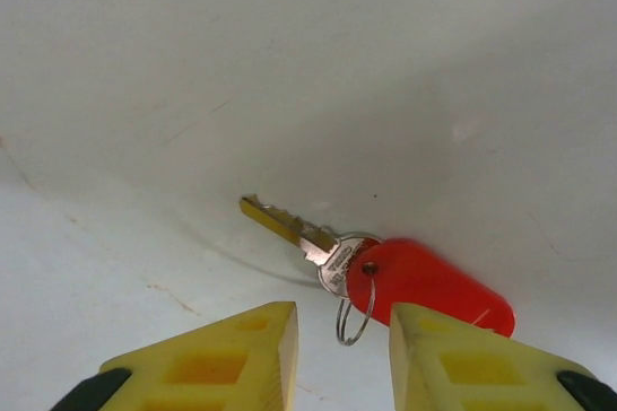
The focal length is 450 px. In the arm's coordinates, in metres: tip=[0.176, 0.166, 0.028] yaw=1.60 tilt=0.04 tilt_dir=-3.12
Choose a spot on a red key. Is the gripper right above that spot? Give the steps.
Red key: at (377, 267)
Spot straight below the gripper: (345, 284)
Offset right in the image: about 0.007 m
Offset up in the image: about 0.005 m
Image right, in the arm's axes = (cos(yaw), sin(yaw)) = (cos(1.60), sin(1.60)) = (-0.029, 1.000)
Image up, in the arm's axes = (-sin(yaw), cos(yaw)) = (-1.000, -0.029)
Move = offset right * image right + offset up * image up = 0.007 * (-0.029, 1.000) + 0.005 * (-1.000, -0.029) = (-0.005, 0.007) m
New position = tip + move = (0.176, 0.166) + (-0.005, 0.007) = (0.171, 0.173) m
Length of the move = sqrt((-0.005)^2 + 0.007^2) = 0.009 m
Lined up (within 0.02 m)? 0.009 < 0.02, so yes
